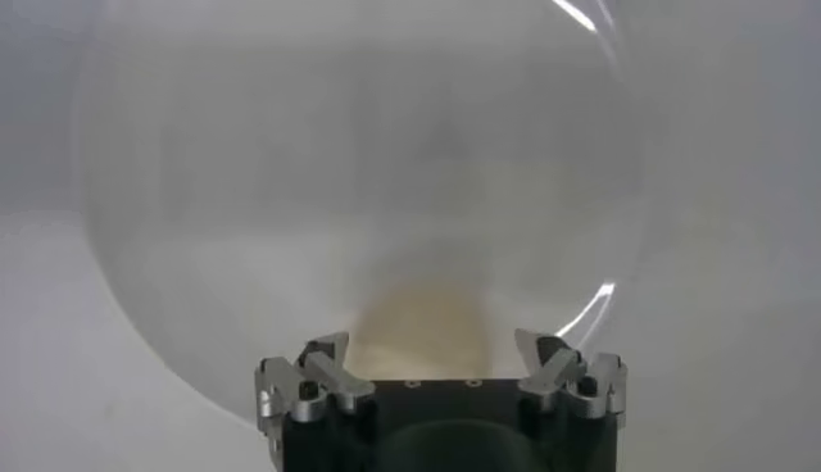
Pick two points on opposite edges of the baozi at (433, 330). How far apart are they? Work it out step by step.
Real span: about 8.5 cm
Edge pixels: (350, 330), (488, 330)
Span in the image = 488 - 350 = 138 px
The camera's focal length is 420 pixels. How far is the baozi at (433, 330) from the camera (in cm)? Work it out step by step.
Distance from the camera = focal length * real span / span in the image = 420 * 8.5 / 138 = 25.9 cm
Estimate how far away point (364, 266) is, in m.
0.254
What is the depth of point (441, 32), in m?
0.247
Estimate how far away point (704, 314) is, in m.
0.303
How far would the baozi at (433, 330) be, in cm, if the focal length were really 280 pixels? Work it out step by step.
Distance from the camera = focal length * real span / span in the image = 280 * 8.5 / 138 = 17.2 cm
